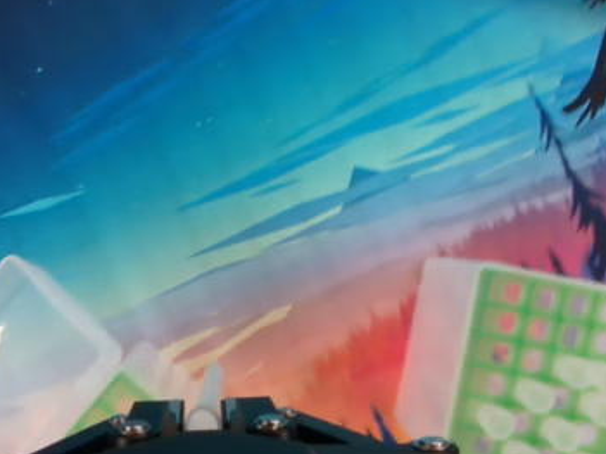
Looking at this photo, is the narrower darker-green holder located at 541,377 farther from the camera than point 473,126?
No
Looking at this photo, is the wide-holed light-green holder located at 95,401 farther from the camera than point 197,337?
No
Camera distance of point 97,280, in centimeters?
55.3 cm.
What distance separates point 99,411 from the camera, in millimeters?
Around 422 mm.
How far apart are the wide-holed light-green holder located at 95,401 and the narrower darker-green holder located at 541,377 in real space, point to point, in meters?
Best guess: 0.243 m.
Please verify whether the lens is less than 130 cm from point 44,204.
Yes
